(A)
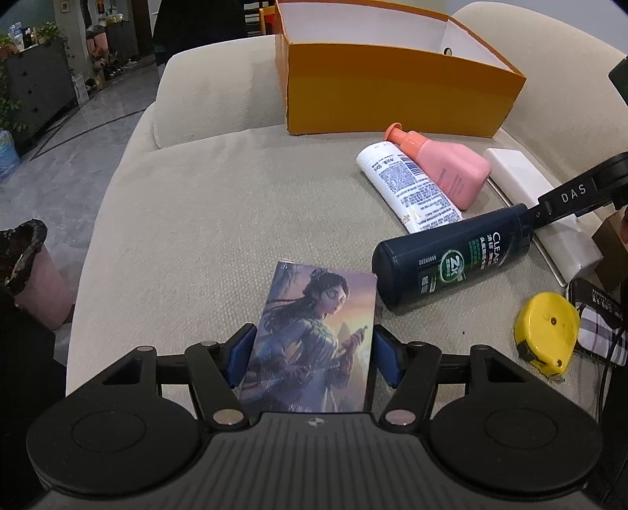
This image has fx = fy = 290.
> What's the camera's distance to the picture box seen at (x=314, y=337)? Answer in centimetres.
about 12.8 centimetres
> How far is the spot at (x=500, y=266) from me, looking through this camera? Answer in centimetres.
about 18.2 centimetres
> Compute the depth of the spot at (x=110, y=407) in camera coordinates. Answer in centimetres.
about 5.3 centimetres
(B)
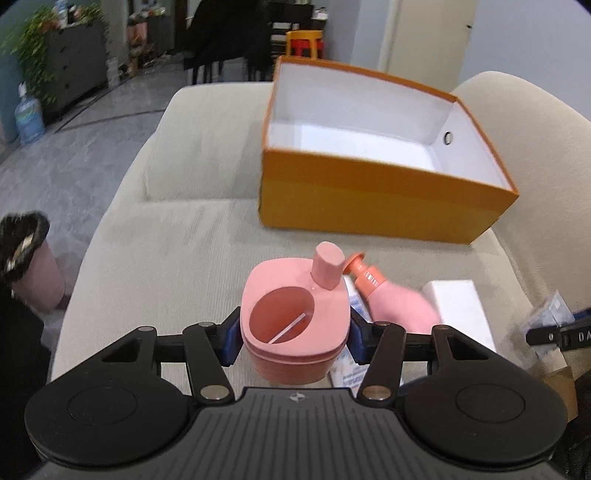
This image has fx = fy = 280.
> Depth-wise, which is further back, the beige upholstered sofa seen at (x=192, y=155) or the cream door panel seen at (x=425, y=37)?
the cream door panel
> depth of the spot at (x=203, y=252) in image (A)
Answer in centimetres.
about 20.1 centimetres
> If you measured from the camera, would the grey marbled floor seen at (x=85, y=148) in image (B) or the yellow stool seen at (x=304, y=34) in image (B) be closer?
the grey marbled floor
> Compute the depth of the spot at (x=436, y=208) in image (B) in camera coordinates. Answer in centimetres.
about 27.2 centimetres
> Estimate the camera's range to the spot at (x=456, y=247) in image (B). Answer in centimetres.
about 33.0 centimetres
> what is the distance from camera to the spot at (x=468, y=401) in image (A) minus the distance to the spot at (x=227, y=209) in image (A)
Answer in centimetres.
about -16.8 centimetres
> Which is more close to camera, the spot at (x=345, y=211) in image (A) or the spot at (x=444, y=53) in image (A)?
the spot at (x=345, y=211) in image (A)
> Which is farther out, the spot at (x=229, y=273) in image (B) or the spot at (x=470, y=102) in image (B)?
the spot at (x=470, y=102) in image (B)
